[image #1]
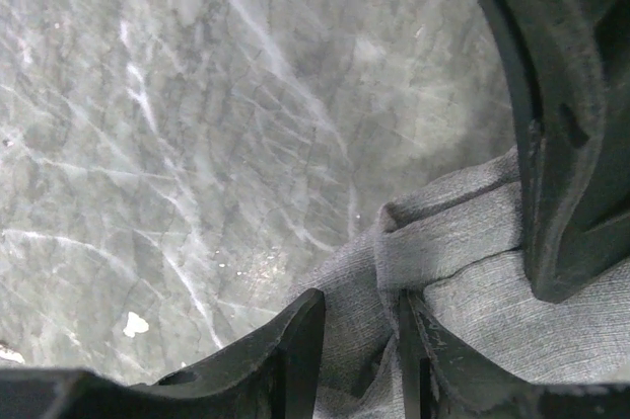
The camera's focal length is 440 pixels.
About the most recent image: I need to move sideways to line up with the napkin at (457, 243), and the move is 3 cm to the right.
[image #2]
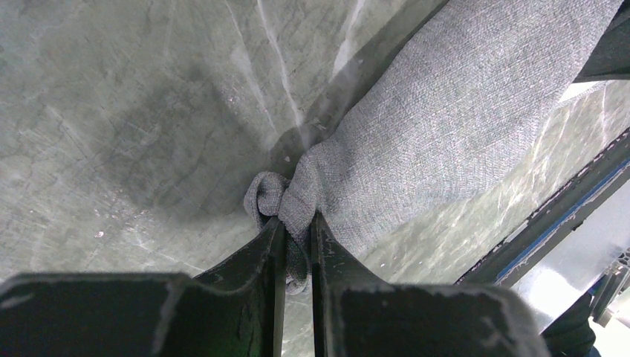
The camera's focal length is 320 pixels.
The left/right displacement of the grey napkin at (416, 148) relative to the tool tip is 5 cm to the right.
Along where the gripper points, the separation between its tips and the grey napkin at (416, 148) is 1 cm.
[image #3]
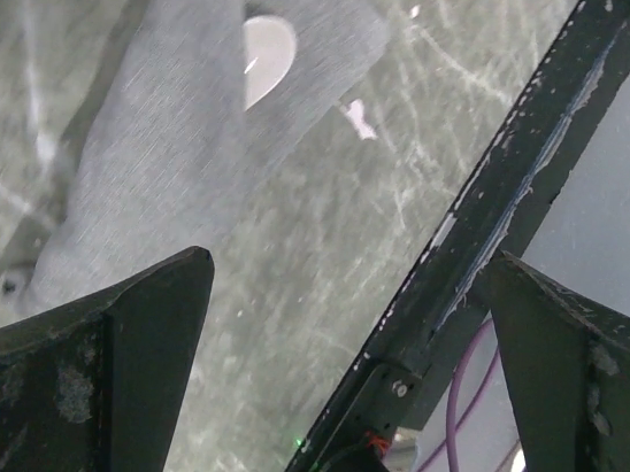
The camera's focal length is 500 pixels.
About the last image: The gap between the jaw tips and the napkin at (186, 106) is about 14 cm.
